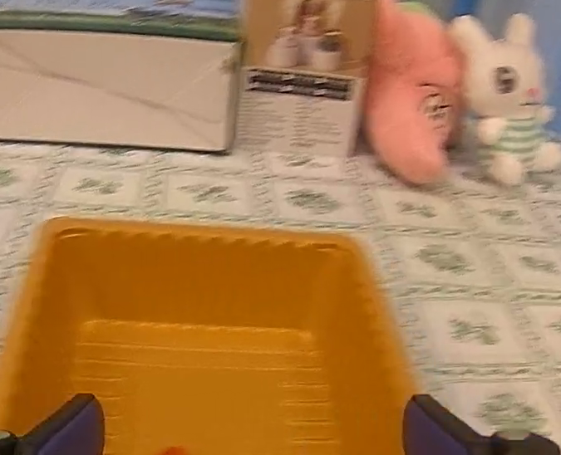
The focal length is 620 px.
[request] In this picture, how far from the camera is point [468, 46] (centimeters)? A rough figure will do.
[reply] 64 centimeters
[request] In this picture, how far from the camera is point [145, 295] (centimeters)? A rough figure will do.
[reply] 40 centimeters
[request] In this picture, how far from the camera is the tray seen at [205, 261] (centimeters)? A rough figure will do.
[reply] 40 centimeters
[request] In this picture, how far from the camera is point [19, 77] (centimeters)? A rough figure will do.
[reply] 57 centimeters
